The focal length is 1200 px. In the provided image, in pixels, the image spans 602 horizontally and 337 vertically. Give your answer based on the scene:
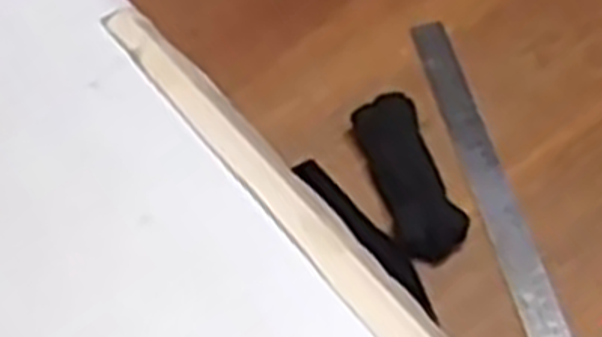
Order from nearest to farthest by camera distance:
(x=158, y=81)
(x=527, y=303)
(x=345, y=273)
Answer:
(x=345, y=273), (x=158, y=81), (x=527, y=303)

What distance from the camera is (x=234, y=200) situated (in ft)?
2.200

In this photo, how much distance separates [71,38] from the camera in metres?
0.733

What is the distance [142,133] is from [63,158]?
46 mm

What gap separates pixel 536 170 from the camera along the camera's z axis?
2.826 feet

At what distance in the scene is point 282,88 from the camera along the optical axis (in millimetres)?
909

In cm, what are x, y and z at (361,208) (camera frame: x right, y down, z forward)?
(4.4, 2.9, 86.5)

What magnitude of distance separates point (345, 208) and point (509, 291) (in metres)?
0.128

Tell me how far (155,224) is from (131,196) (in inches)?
0.89

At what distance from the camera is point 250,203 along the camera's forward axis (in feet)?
2.195

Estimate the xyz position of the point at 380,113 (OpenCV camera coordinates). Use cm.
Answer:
(5.7, -4.0, 86.0)

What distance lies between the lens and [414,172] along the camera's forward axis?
83.5 cm

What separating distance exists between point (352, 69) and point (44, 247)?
32.8 centimetres

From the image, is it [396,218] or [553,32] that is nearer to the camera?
[396,218]

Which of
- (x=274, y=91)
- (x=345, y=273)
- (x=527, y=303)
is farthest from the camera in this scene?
(x=274, y=91)

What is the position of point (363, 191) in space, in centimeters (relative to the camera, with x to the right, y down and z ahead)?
(4.5, 1.7, 87.1)

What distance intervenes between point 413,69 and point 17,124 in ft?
1.079

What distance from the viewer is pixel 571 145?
0.872 meters

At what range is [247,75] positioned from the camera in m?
0.916

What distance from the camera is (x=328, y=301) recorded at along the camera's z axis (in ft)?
2.085

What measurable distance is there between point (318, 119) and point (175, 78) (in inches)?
7.99

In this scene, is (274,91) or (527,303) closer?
(527,303)

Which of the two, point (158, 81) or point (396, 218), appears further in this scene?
point (396, 218)
